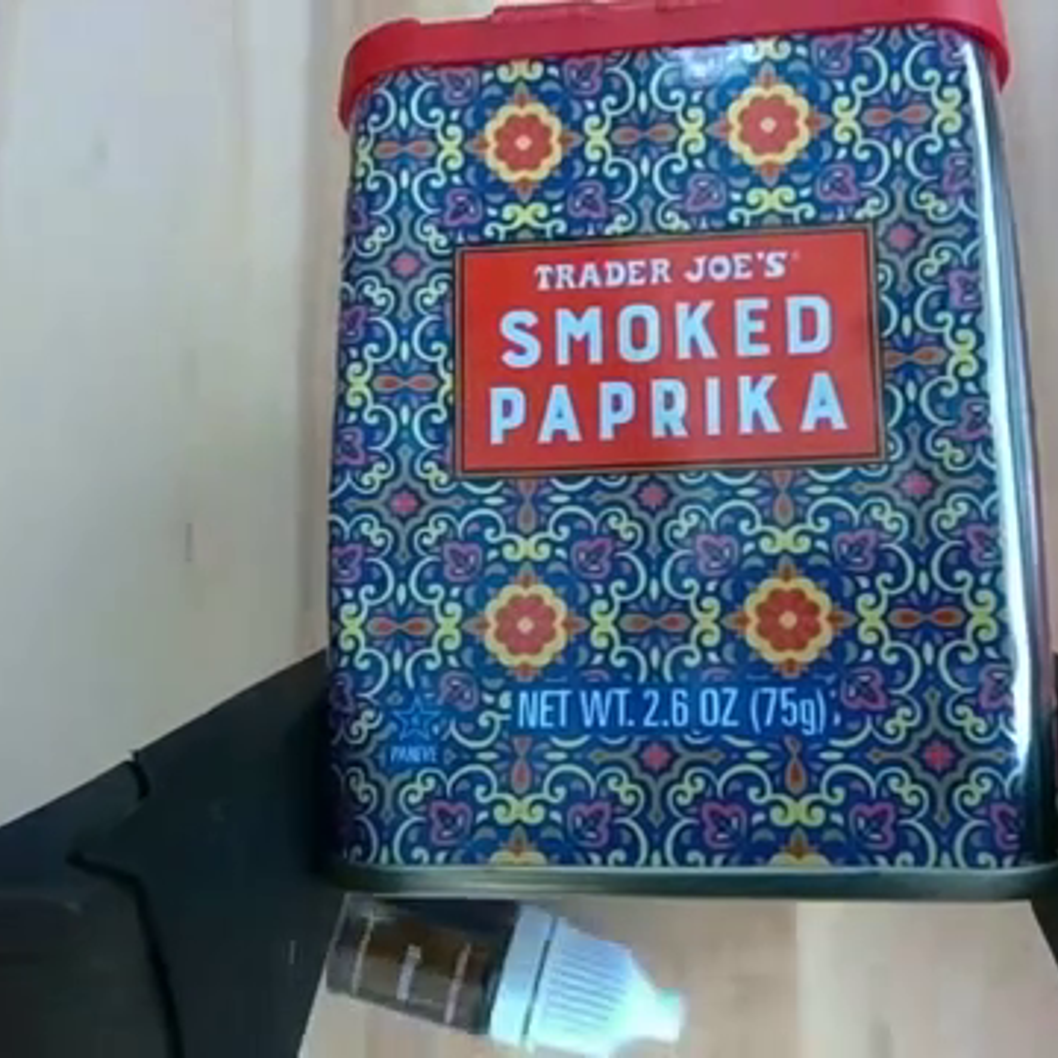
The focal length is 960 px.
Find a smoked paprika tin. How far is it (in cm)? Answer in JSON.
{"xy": [689, 598], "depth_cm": 7.9}
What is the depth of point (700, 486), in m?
0.080
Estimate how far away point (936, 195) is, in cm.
8.1
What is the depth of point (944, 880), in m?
0.073
